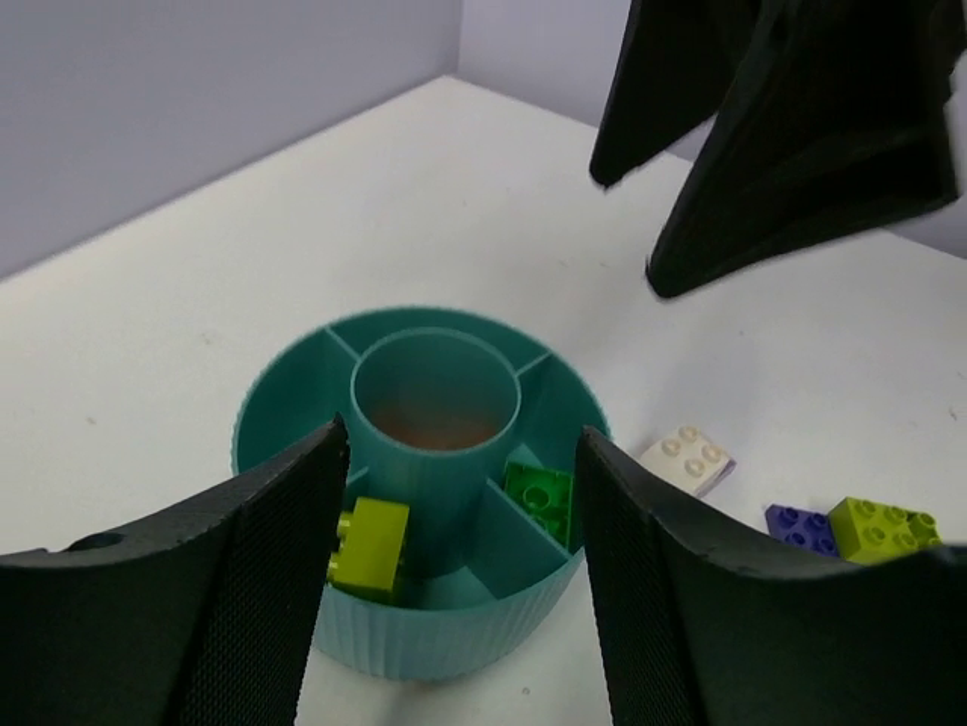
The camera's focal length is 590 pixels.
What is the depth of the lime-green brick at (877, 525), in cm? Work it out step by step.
Real size ~ 3.8 cm
Opposite edges: (836, 538), (907, 516)
Apparent size = sqrt((907 - 836)**2 + (538 - 516)**2) = 74 px
Distance from the camera = focal length * real size / apparent size = 590 * 3.8 / 74 = 30.3 cm
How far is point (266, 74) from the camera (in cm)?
51.1
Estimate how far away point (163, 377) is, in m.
0.352
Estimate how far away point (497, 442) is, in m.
0.205
